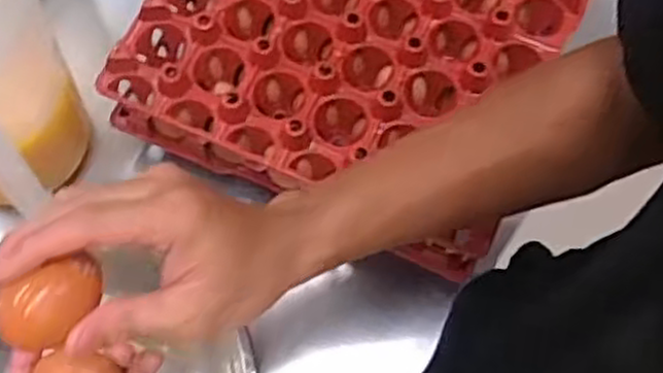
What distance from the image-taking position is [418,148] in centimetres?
41.2

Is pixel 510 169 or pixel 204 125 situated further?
pixel 204 125

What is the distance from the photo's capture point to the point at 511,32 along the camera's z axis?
56.1cm

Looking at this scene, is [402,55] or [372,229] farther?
[402,55]

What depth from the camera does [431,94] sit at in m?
0.567

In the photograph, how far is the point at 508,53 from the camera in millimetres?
580

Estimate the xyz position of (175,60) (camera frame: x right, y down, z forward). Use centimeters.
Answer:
(-11.7, -9.5, 58.2)

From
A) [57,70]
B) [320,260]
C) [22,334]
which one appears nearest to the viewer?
[22,334]

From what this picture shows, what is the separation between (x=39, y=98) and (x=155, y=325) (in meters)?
0.235

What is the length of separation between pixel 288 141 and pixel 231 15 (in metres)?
0.126

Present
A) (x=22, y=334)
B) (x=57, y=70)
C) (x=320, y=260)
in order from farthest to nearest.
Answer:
(x=57, y=70) > (x=320, y=260) > (x=22, y=334)

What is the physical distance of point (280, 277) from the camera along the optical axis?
0.369 meters

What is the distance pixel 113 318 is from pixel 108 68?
0.803 ft

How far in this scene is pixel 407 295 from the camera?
609 mm

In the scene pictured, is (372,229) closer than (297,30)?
Yes

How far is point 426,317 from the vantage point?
0.611 m

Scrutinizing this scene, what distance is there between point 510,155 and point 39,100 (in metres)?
0.304

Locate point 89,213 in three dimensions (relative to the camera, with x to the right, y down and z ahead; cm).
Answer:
(-10.2, 1.1, 32.4)

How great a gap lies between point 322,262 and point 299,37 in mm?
242

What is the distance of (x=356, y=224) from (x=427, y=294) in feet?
0.755

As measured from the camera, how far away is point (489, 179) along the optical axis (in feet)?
1.357

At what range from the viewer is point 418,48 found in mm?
554

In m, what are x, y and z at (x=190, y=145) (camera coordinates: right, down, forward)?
(-0.102, -0.030, 0.563)
